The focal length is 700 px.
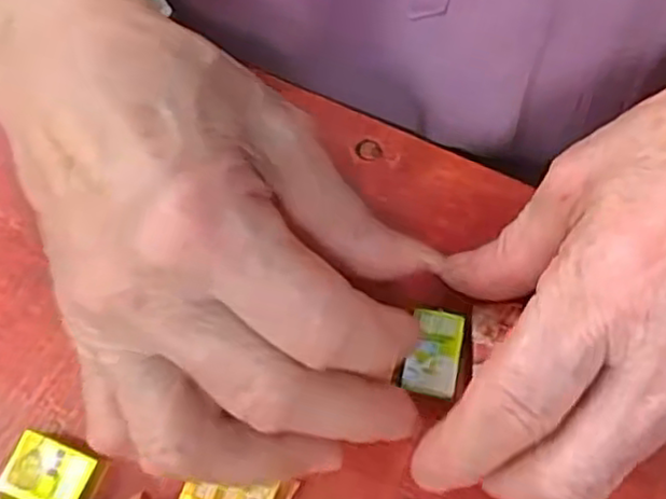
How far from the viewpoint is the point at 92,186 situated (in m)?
0.173

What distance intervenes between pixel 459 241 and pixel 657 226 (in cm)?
9.0

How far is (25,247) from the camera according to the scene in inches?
10.54

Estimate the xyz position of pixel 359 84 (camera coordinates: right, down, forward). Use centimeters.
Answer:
(1.2, -7.0, 28.9)

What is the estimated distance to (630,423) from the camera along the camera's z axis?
0.158 meters

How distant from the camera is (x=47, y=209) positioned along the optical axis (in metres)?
0.191

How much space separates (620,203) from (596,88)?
10.3 centimetres

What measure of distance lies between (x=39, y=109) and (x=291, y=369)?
3.63 inches

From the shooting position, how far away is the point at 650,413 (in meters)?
0.156

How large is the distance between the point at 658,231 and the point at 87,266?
129 millimetres

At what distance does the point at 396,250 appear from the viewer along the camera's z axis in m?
0.201

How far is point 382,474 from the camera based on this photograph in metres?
0.221

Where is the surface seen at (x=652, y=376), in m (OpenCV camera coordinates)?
(0.071, 0.028, 0.153)

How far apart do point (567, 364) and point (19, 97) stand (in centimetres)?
15.4

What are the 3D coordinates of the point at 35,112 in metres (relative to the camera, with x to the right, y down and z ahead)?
(-0.074, -0.037, 0.190)

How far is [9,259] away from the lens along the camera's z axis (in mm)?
268

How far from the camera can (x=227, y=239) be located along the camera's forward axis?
0.160 m
